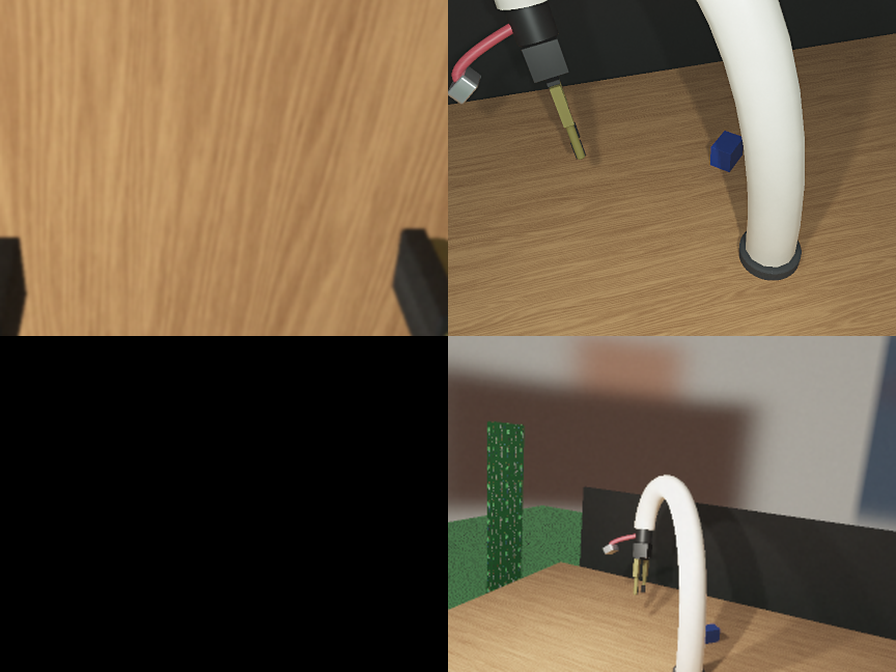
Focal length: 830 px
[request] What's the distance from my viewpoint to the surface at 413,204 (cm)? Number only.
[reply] 28.1
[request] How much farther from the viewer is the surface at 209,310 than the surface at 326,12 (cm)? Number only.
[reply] 9.1
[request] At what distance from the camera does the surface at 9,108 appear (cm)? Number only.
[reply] 29.8
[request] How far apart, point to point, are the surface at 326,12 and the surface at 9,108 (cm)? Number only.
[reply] 12.2
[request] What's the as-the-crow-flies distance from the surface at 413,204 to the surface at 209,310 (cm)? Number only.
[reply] 9.9
